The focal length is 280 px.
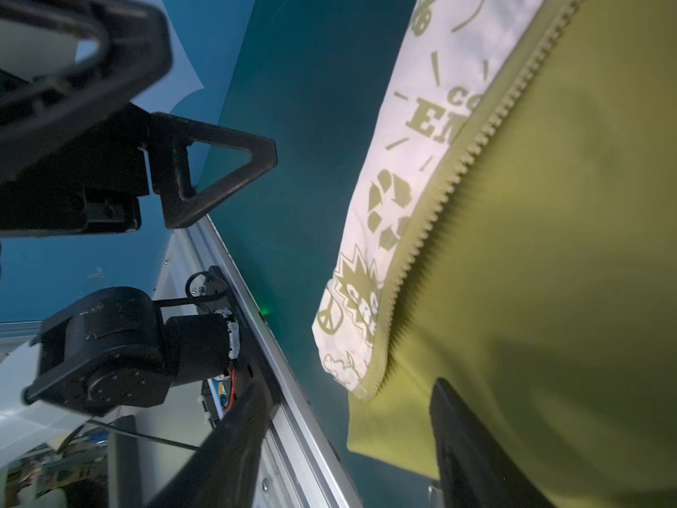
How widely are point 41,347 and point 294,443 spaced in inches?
8.26

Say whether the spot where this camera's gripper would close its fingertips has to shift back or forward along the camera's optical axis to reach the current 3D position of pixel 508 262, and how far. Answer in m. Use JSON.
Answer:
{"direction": "forward", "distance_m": 0.020}

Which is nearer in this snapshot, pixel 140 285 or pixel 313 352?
pixel 313 352

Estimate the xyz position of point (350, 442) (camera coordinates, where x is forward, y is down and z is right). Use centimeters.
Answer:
(19.6, 11.6, 0.8)

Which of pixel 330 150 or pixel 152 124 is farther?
pixel 330 150

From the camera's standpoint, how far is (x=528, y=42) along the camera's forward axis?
3.57 inches

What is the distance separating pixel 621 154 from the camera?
89 mm

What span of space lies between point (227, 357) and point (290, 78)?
11.29 inches

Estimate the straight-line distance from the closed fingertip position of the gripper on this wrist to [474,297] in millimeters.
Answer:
76

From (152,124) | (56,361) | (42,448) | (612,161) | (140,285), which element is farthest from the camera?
(140,285)

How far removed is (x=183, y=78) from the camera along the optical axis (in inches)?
16.67

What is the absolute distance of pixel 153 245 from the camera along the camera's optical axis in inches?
21.26

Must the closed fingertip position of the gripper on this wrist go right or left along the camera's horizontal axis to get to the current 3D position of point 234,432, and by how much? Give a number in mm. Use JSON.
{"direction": "left", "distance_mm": 28}

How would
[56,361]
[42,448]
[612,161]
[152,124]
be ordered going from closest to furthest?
[612,161]
[152,124]
[56,361]
[42,448]

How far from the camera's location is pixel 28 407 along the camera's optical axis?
0.213 metres

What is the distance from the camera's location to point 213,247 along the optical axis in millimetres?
402

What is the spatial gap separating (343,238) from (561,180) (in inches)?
3.80

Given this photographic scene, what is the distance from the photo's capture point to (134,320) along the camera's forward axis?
0.755ft

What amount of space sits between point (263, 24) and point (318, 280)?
0.332 metres

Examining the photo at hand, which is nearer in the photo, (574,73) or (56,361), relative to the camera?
(574,73)

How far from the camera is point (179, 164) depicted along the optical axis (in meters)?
0.162

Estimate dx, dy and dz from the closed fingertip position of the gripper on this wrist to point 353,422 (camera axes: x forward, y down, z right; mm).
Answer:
(96, 58, 10)

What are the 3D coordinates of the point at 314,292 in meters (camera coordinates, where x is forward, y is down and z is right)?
(0.250, 0.030, -0.020)

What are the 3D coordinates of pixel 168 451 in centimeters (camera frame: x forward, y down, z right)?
(45.3, 27.8, -25.8)

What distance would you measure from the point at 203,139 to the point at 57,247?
47.3cm

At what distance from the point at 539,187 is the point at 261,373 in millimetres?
260

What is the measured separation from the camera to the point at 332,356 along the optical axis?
0.620 feet
